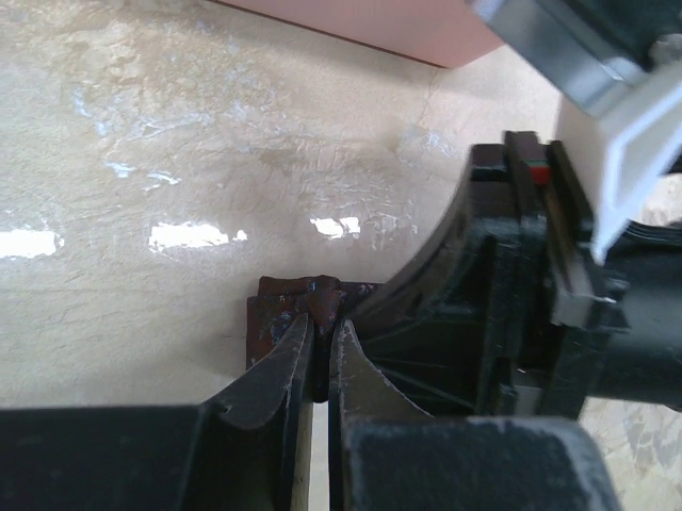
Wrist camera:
**How far back from the lens is the point at column 529, row 223?**
The range from the camera to the point at column 529, row 223 is 97 mm.

**How far back from the lens is the point at column 80, row 290?**
The range from the camera to the point at column 80, row 290 is 161 mm.

**How far back from the lens is the point at column 232, row 83?**
The range from the camera to the point at column 232, row 83 is 195 mm.

**How far back from the lens is the point at column 579, row 292?**
The range from the camera to the point at column 579, row 292 is 86 mm.

**How far back from the lens is the point at column 245, row 409?**
The range from the camera to the point at column 245, row 409 is 71 mm.

**How far back from the lens is the point at column 566, row 357?**
The range from the camera to the point at column 566, row 357 is 103 mm.

**What's the depth of the point at column 119, row 290 in this frame?**
Seen from the camera, the point at column 119, row 290 lies at a depth of 168 mm.

